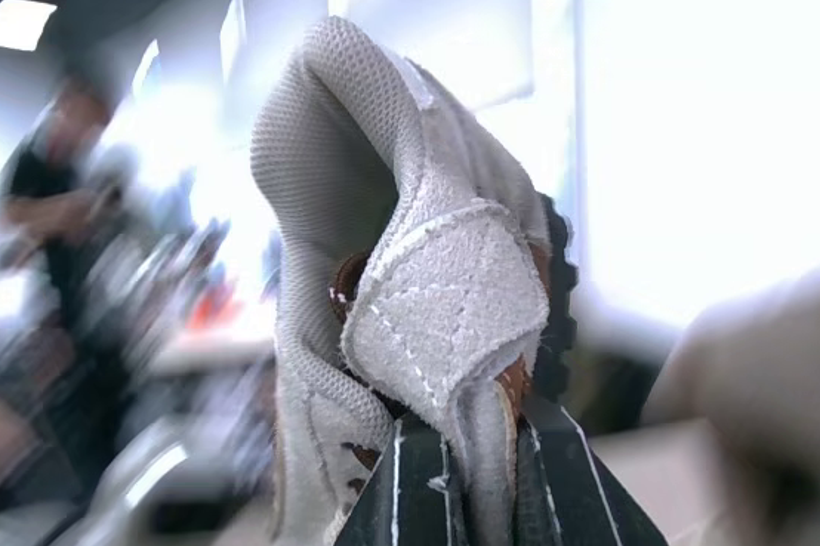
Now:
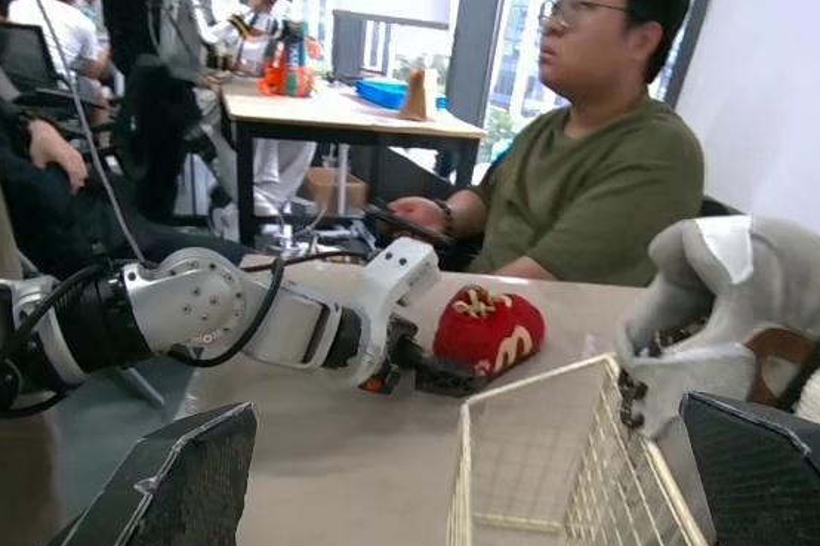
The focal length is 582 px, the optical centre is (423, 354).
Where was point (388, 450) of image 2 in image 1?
out of view
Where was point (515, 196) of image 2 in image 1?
hidden
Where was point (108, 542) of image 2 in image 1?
on the gripper
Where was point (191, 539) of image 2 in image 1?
on the gripper
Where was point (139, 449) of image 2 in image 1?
on the gripper
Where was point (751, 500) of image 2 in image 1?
on the gripper
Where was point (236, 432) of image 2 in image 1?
on the gripper
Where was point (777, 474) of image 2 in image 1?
on the gripper
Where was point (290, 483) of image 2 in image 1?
out of view
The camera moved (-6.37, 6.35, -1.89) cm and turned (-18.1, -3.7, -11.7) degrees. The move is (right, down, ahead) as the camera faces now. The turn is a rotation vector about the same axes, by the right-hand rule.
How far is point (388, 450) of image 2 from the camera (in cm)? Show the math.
Same point in image 1: out of view, so can't triangulate
Depth by eye ≈ 40.5 cm
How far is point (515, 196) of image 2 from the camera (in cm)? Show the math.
Same point in image 1: hidden, so can't triangulate
Depth by eye ≈ 96.8 cm
